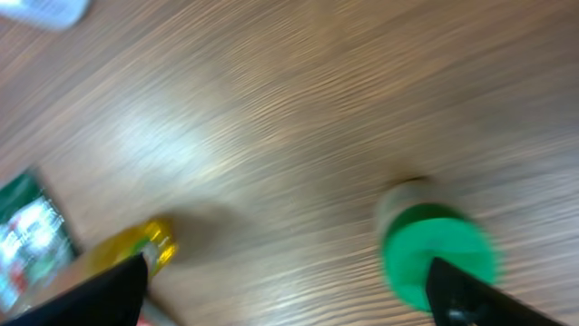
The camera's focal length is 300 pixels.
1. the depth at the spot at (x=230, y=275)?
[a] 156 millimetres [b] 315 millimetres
b
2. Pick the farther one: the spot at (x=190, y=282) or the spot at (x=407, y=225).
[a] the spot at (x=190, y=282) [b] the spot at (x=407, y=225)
a
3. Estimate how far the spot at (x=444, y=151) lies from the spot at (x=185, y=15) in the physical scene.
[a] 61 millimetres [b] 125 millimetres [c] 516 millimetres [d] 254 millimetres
d
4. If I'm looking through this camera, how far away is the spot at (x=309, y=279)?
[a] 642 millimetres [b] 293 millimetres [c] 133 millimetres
b
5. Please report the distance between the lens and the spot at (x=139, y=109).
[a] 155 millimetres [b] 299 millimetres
b
